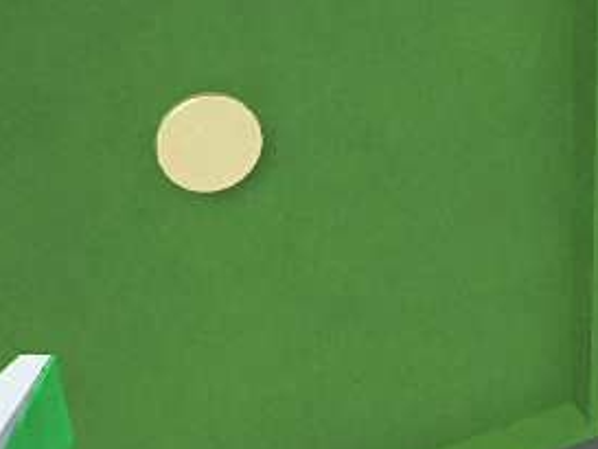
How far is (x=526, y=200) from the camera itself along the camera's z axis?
21.7 cm

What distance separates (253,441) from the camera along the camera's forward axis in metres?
0.229

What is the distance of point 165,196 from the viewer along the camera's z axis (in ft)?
0.628

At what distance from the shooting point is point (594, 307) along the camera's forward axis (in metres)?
0.227

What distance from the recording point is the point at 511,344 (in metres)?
0.238

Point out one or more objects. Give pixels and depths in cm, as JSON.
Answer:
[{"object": "coin", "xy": [209, 143], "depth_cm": 18.6}, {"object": "tray", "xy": [285, 285], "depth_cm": 21.0}]

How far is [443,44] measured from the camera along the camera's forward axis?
19.2 centimetres

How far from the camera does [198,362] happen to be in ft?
0.700
